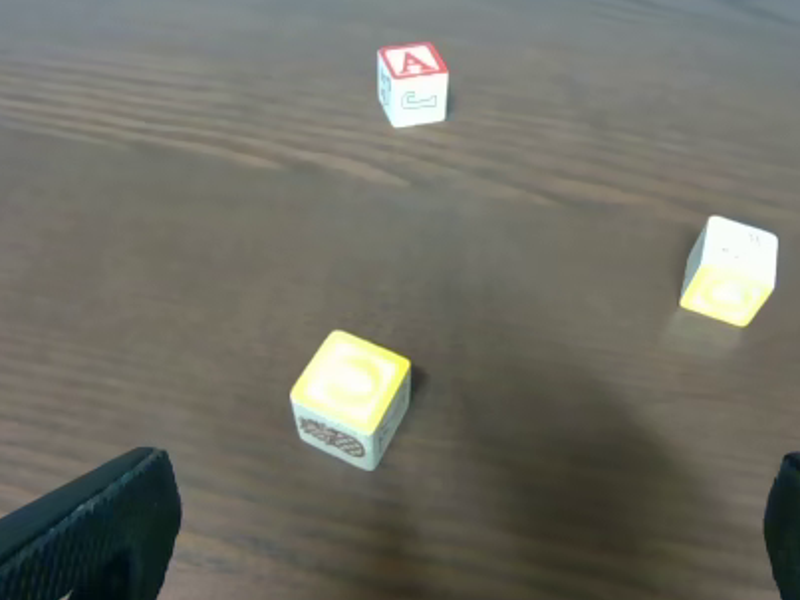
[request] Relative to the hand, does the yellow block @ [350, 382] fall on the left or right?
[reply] left
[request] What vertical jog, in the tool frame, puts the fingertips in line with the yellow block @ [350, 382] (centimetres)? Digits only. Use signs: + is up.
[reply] -5.5
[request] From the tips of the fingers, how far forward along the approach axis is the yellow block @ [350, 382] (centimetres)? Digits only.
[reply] 9.7
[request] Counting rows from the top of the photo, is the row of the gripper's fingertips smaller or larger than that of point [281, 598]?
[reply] smaller
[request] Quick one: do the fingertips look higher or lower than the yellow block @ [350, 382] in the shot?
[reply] lower
